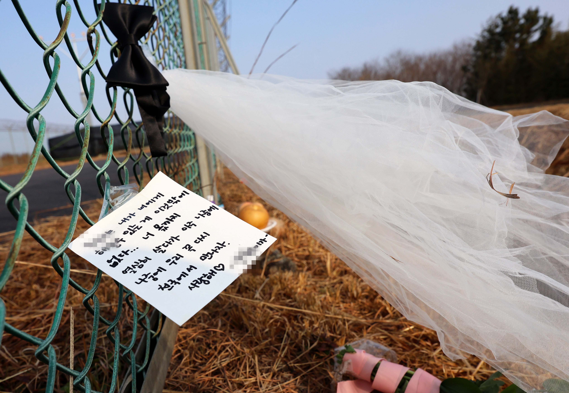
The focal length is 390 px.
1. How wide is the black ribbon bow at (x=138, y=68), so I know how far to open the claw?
1.9 inches
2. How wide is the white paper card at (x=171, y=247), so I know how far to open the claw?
4.2 inches
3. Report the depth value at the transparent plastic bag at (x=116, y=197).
13.4 inches
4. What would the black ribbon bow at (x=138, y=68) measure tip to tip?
6.1 inches
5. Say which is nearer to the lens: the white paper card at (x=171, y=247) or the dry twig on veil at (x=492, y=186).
the white paper card
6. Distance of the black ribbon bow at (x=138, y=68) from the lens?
15.0 inches
